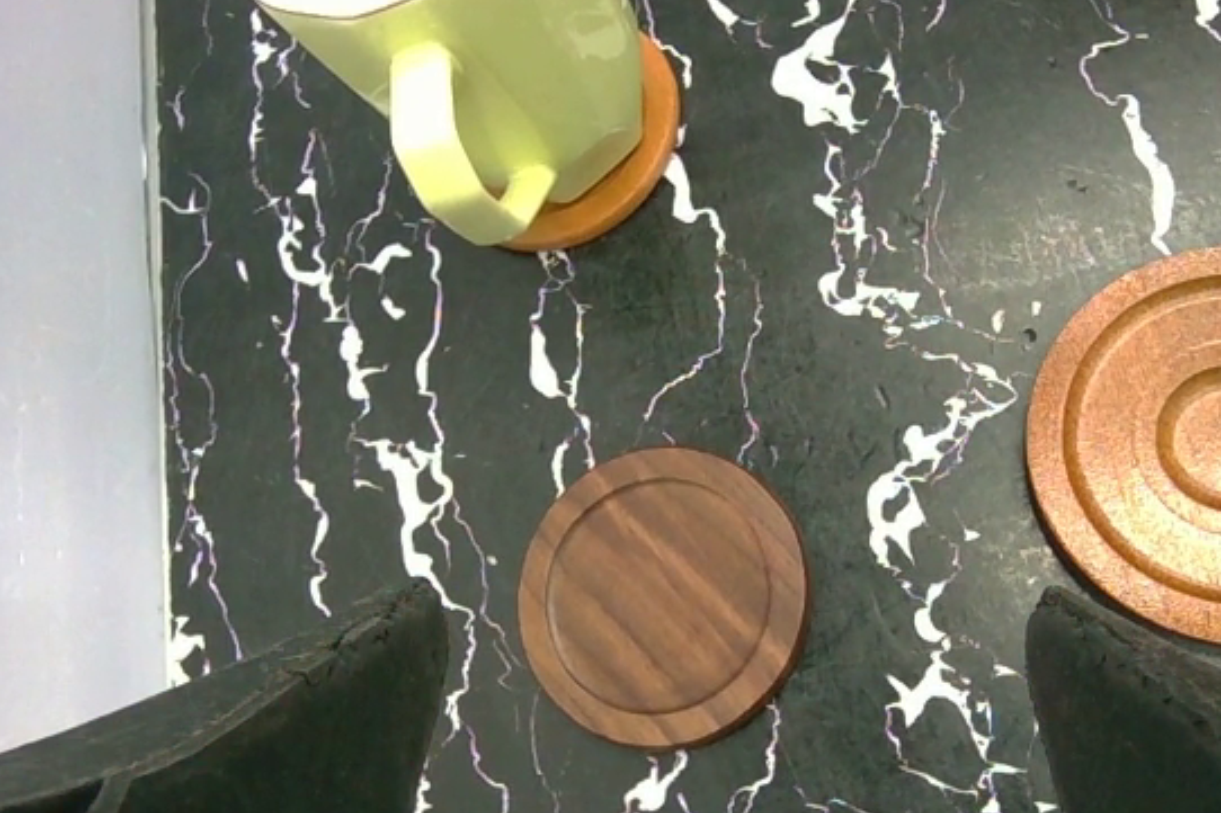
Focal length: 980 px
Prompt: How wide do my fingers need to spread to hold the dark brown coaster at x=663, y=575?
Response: 8.9 cm wide.

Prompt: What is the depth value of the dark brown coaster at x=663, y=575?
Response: It's about 28.8 cm away.

